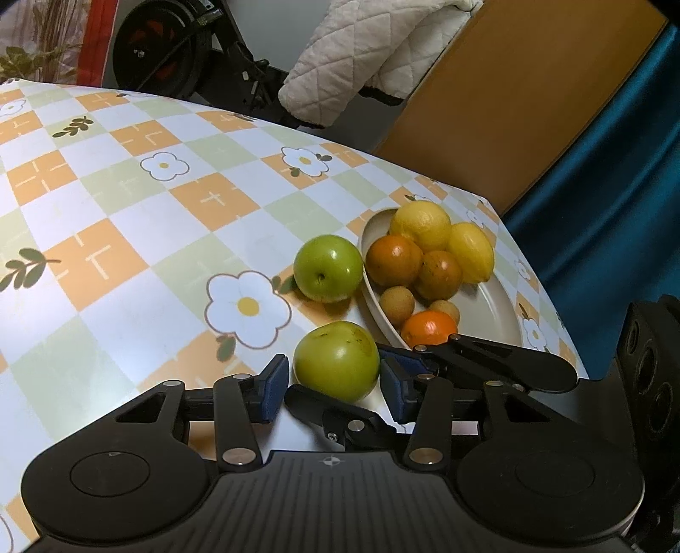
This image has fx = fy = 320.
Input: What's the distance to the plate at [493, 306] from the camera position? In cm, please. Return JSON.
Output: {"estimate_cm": 31.5}
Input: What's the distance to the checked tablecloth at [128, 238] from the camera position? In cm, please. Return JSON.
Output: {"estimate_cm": 17.7}
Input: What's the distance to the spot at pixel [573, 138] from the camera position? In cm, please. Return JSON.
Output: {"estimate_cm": 46.3}
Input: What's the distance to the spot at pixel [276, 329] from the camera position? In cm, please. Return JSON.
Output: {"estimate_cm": 19.6}
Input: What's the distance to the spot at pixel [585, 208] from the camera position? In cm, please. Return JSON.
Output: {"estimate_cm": 50.0}
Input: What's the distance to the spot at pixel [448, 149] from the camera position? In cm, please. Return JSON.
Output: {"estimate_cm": 57.2}
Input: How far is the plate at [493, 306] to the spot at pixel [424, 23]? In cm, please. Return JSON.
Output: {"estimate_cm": 66.7}
